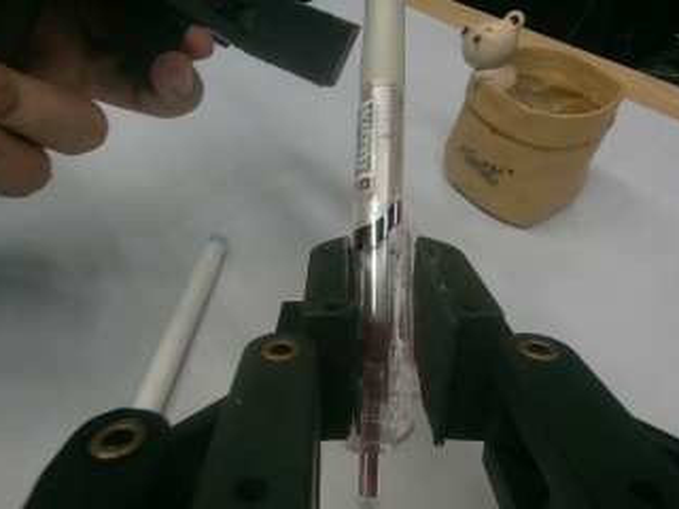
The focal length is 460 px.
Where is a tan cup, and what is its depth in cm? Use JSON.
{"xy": [529, 130], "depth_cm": 23.0}
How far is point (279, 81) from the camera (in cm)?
40.3
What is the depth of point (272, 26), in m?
0.169
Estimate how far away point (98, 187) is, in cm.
31.1
